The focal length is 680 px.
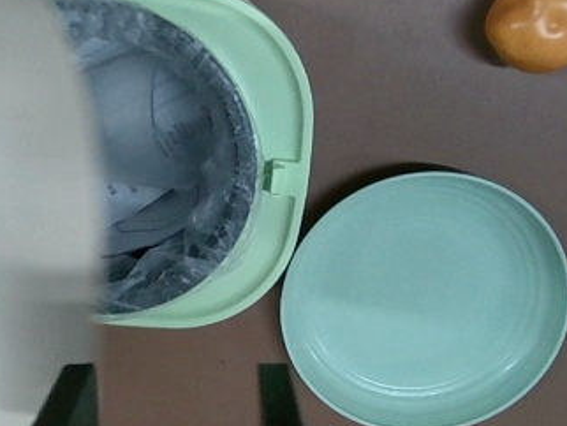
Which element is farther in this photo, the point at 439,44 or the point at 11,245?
the point at 439,44

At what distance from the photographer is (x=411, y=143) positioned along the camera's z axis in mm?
469

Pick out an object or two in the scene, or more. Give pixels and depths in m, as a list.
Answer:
- grey inner pot (164, 164): 0.284 m

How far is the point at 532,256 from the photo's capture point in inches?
19.12

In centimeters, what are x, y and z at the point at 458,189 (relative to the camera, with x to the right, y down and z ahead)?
(11.6, -1.7, 46.5)

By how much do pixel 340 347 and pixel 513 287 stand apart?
0.129 m

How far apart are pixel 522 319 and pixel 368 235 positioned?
0.415ft

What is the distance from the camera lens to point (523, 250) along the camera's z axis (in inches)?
19.10

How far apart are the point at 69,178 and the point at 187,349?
0.356 metres

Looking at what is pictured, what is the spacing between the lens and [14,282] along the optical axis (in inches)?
7.12

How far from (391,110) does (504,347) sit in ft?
0.631

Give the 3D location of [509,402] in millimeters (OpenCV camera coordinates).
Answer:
(158, 132, 508)

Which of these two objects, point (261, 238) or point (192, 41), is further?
point (261, 238)

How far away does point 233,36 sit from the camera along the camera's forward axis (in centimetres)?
27.1

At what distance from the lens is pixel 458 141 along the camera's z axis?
1.540ft

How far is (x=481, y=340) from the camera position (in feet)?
1.679

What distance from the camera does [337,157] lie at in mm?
469
